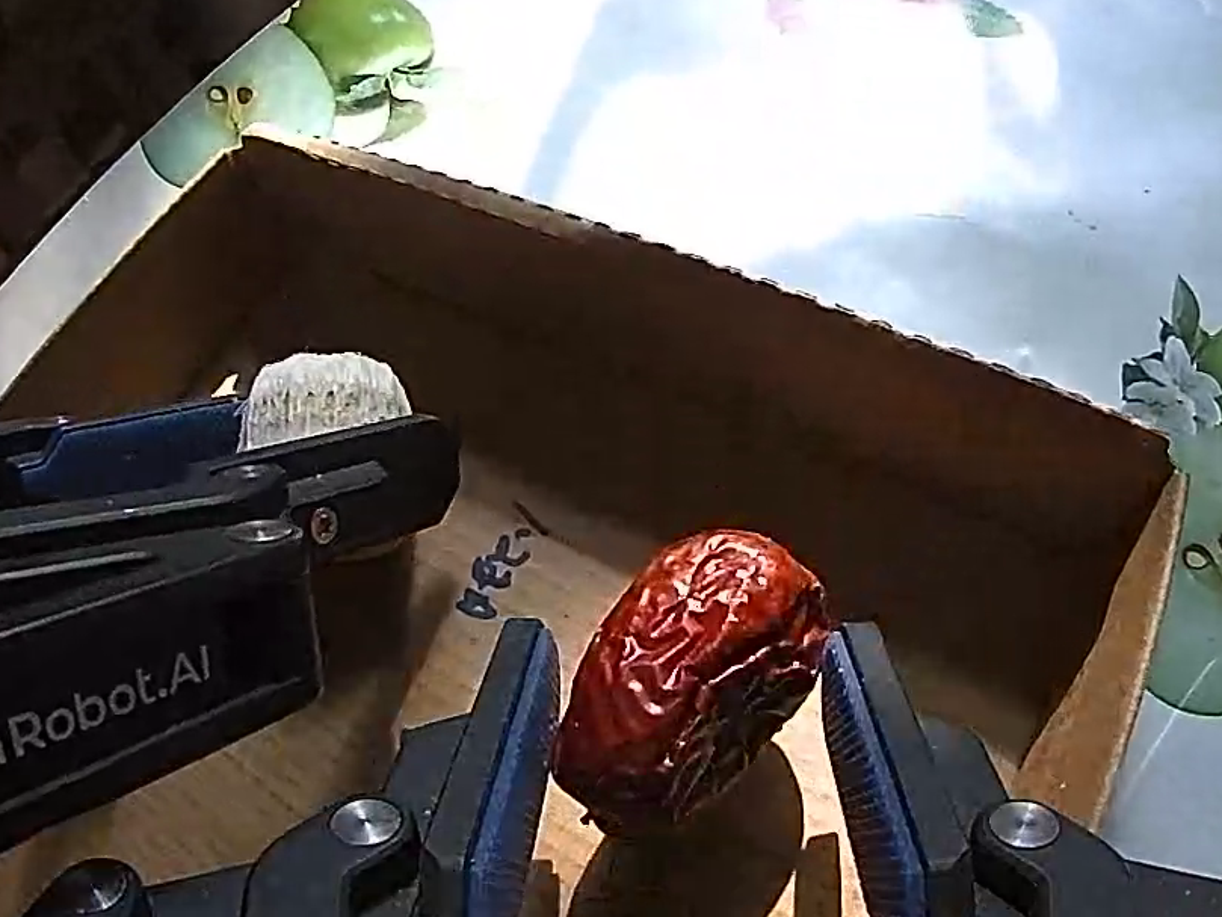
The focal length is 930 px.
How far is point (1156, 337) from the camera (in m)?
0.174
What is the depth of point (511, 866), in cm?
8.2
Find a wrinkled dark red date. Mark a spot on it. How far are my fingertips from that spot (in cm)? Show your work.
Where the fingertips would meet: at (688, 659), depth: about 12.9 cm
Wrinkled dark red date: at (707, 653), depth: about 10.9 cm
Ahead = object depth - fingertip depth = 10.9 - 12.9 = -2.0 cm
Right of the fingertips: about 0.2 cm
Down from the fingertips: about -0.6 cm
Distance = sqrt(ahead^2 + right^2 + down^2) = sqrt((-2.0)^2 + 0.2^2 + (-0.6)^2) = 2.1 cm
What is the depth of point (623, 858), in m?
0.132
